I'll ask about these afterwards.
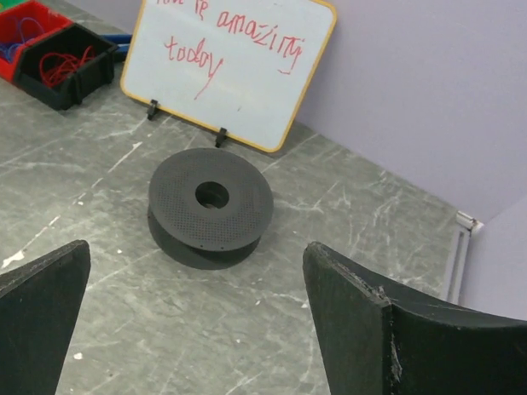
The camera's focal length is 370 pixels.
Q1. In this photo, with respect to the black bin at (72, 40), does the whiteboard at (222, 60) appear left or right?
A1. right

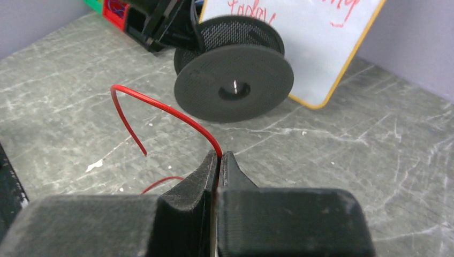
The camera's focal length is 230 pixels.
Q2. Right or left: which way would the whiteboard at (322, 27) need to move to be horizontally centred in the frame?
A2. left

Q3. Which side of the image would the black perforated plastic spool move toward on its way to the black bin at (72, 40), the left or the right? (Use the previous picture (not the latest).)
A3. left

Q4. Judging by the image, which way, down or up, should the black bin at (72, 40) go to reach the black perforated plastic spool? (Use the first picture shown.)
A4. down

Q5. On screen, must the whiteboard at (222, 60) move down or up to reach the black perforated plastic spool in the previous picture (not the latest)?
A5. down

